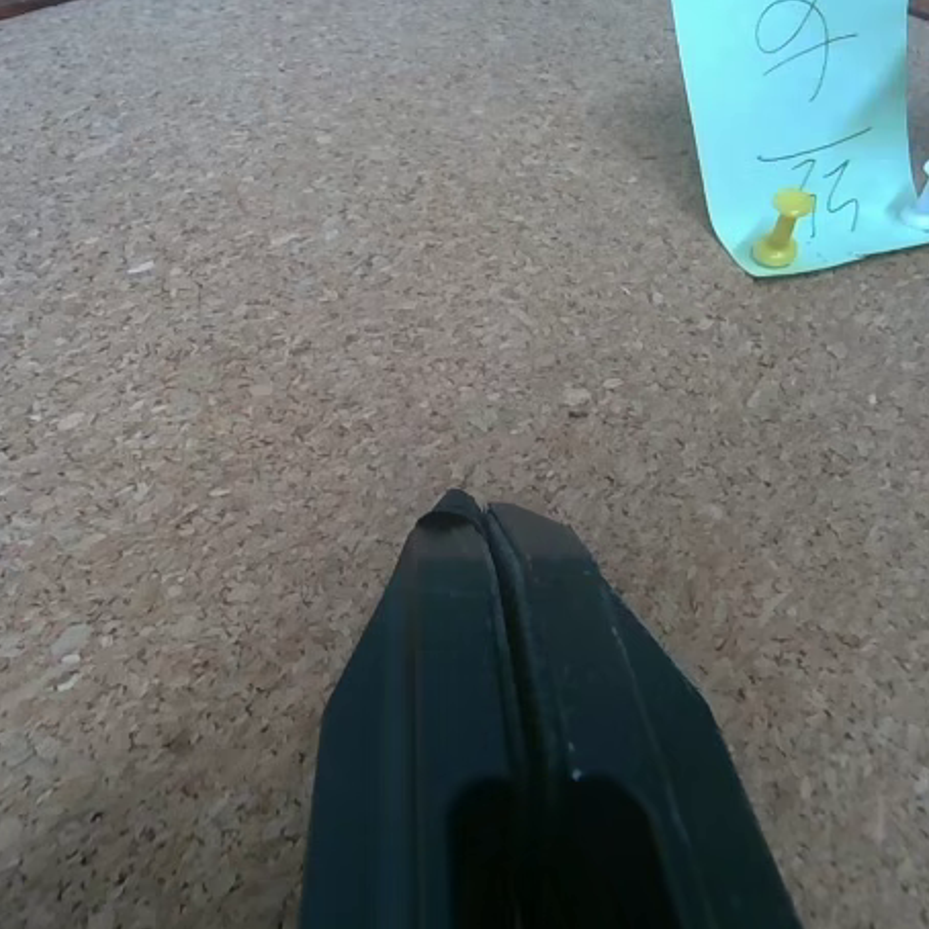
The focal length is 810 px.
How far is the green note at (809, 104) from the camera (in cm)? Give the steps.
True size ≈ 4.3 cm
Opposite edges: (693, 126), (906, 87)
Apparent size = sqrt((906 - 693)^2 + (126 - 87)^2) = 217 px
Distance from the camera = focal length * true size / apparent size = 810 * 4.3 / 217 = 16.1 cm
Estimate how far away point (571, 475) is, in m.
0.11
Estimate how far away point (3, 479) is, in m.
0.11
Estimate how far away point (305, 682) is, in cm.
9.2
